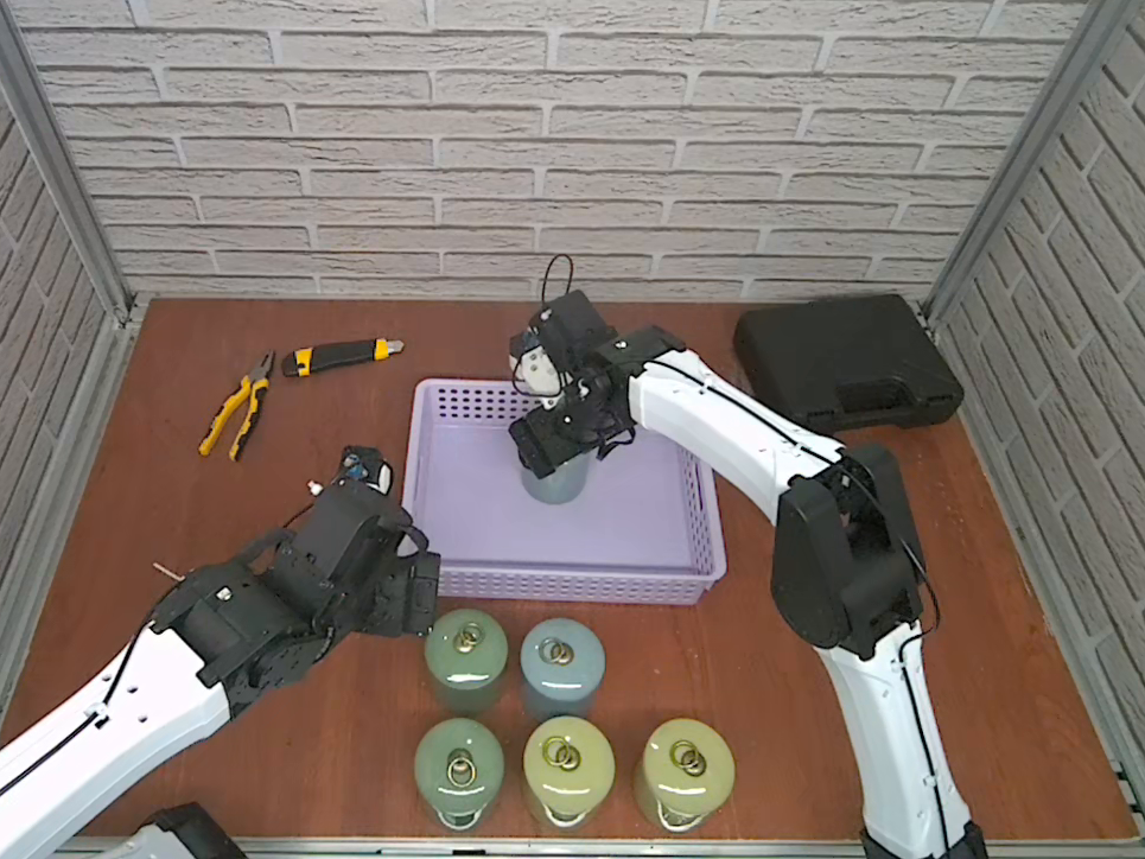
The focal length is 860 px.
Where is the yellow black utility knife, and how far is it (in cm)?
(296, 363), 113.8 cm
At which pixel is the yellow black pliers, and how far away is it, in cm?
(248, 390), 110.4 cm
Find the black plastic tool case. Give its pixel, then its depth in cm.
(865, 361), 110.0 cm
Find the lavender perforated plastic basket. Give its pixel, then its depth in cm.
(650, 521), 100.6 cm
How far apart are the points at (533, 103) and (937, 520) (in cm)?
69.0
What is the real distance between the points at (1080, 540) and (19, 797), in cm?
106.3
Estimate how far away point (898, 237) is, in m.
1.176
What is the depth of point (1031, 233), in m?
1.065
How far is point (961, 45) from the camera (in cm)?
96.9
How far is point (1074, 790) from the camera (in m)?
0.833
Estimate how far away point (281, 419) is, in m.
1.113
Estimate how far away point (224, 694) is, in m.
0.500
